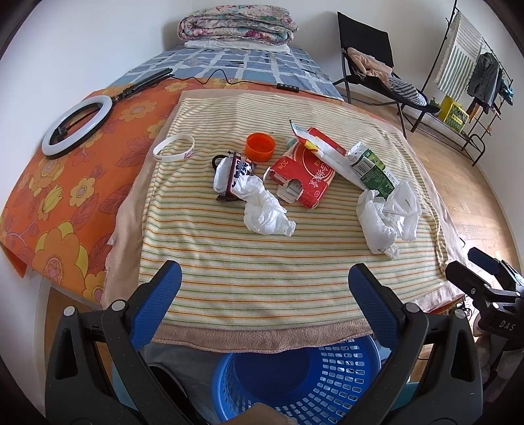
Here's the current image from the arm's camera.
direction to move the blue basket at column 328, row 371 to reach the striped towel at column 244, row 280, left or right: left
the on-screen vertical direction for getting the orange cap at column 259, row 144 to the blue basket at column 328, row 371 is down
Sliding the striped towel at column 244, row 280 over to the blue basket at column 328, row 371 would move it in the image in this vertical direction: down.
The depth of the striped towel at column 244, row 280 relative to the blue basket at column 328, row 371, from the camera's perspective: closer.
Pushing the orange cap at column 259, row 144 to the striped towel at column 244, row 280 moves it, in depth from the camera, closer
